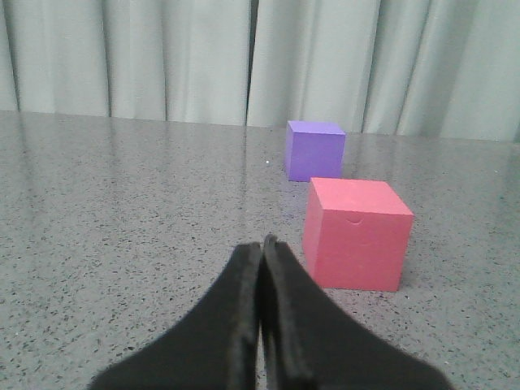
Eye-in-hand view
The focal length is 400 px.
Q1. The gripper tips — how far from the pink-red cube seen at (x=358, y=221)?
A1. ~16.1 centimeters

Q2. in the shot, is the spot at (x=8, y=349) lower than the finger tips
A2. yes

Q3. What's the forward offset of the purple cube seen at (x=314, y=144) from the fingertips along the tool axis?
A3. ~34.6 centimeters

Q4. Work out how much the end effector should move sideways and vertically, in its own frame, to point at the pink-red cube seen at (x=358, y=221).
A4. right: 6.7 centimeters, down: 4.7 centimeters

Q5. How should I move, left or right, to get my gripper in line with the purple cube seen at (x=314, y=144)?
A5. right

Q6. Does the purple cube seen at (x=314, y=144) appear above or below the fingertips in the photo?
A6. above

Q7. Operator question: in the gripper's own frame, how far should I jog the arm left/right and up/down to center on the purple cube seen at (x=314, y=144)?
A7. right: 6.7 centimeters, down: 5.2 centimeters

